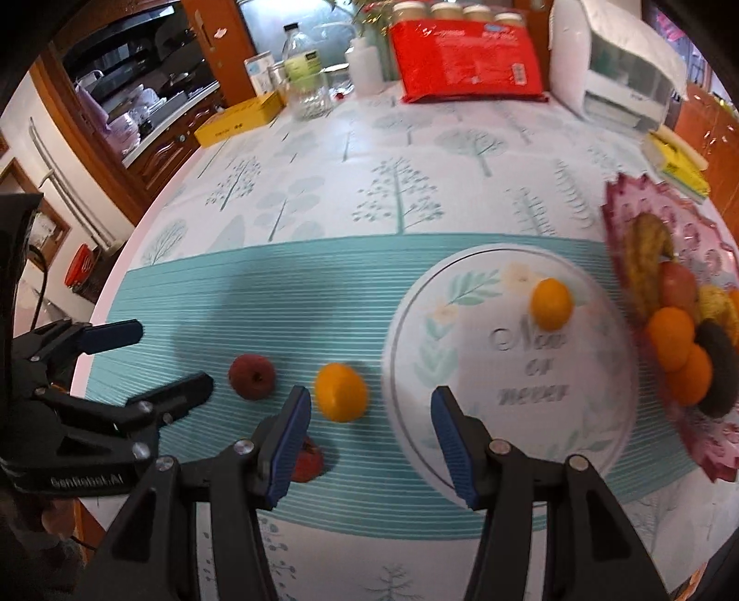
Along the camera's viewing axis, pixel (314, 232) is 25 centimetres out.
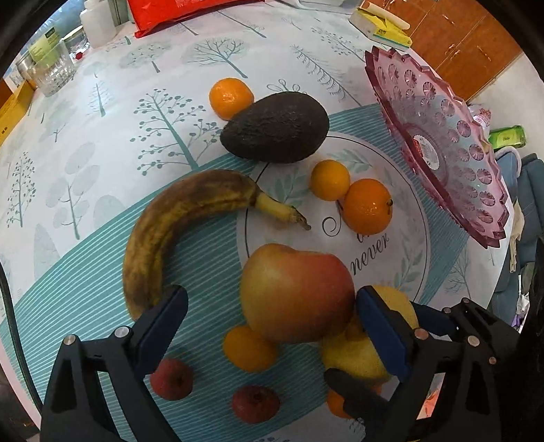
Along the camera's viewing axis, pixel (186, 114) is 18 centimetres out.
